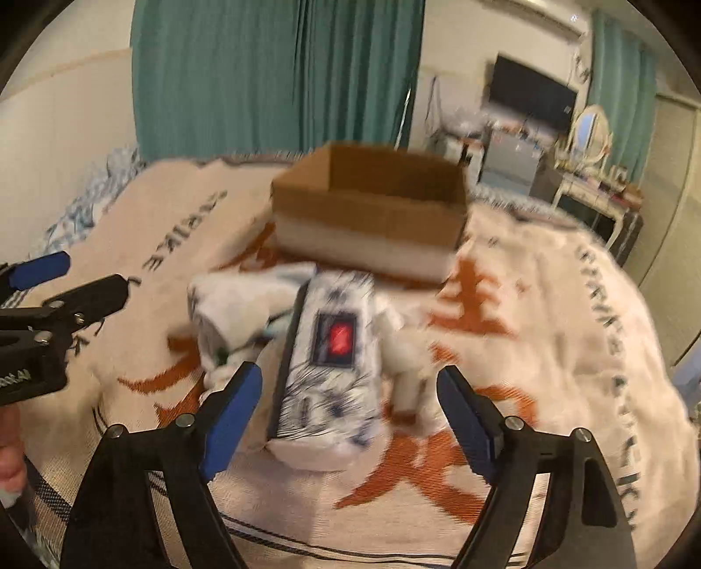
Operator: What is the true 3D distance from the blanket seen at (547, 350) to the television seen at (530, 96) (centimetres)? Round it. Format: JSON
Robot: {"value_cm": 215}
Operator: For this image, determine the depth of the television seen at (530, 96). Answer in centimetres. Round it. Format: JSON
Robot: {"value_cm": 126}
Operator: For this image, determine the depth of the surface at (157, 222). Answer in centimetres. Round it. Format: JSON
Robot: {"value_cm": 41}
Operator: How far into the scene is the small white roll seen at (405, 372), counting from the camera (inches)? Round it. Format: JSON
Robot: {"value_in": 8}
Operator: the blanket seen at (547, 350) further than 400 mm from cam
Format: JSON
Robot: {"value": false}
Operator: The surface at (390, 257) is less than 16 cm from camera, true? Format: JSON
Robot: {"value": false}
